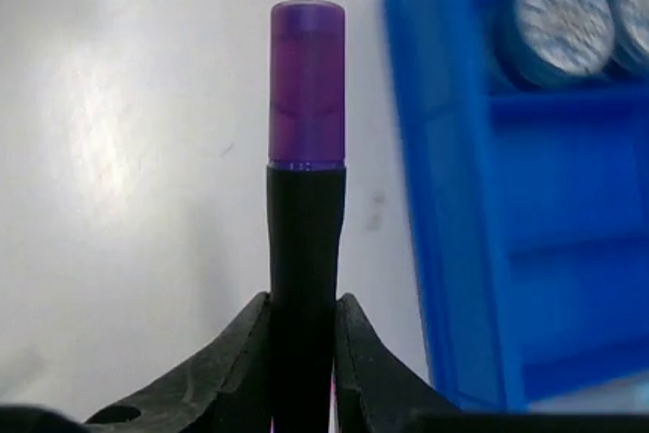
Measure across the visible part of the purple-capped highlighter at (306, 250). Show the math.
True span ~ 1.3 cm
Endpoints: (270, 250), (337, 250)
Apparent span = 337 - 270 = 67 px
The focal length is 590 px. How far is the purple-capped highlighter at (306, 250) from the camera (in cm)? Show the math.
Depth = focal length * true span / apparent span = 590 * 1.3 / 67 = 11.4 cm
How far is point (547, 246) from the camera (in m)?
0.392
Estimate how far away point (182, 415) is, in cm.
7.4
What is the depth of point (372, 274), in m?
0.355
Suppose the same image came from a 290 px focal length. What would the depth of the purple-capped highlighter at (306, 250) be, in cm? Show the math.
Depth = focal length * true span / apparent span = 290 * 1.3 / 67 = 5.6 cm
